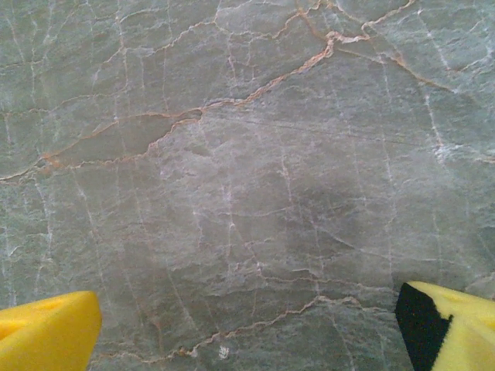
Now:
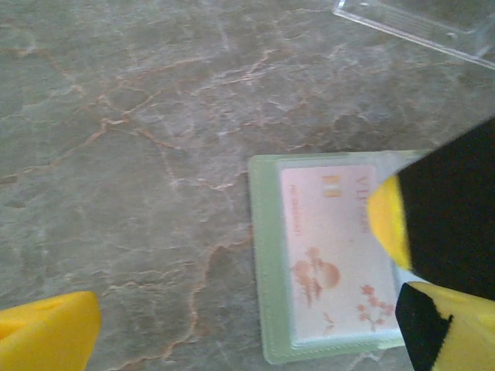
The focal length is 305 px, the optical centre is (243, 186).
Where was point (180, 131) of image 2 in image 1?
[464, 62]
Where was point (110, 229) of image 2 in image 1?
[327, 209]
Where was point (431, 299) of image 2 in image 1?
on the gripper
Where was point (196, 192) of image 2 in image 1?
[484, 173]
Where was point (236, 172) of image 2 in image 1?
out of view
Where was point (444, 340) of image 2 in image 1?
on the gripper
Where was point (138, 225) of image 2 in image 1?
[373, 211]
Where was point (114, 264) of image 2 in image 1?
[327, 265]
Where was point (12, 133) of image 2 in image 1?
[201, 48]
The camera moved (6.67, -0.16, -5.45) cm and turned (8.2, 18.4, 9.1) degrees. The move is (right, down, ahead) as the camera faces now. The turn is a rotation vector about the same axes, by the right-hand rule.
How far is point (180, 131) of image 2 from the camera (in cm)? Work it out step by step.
Match in image 1: (464, 62)
Lens distortion: small
With the camera's turn undone = (464, 62) rotated by (-8.2, -18.4, -9.1) degrees = (319, 104)
Shift in x = 319 - 180 = 139 px
Pixels from centre = 319 - 243 = 76 px
Depth = (focal length × move right - pixels from centre × move ahead) / shift = (305 × 6.67 - 76 × (-5.45)) / 139 = (2034.35 - (-414.2)) / 139 = 2448.55 / 139 = 17.6 cm
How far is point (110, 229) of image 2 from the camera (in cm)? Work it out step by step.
Match in image 1: (327, 209)
Lens distortion: small
With the camera's turn undone = (327, 209) rotated by (-8.2, -18.4, -9.1) degrees = (234, 246)
Shift in x = 234 - 110 = 124 px
Pixels from centre = 234 - 243 = -9 px
Depth = (focal length × move right - pixels from centre × move ahead) / shift = (305 × 6.67 - (-9) × (-5.45)) / 124 = (2034.35 - 49.05) / 124 = 1985.3 / 124 = 16.0 cm
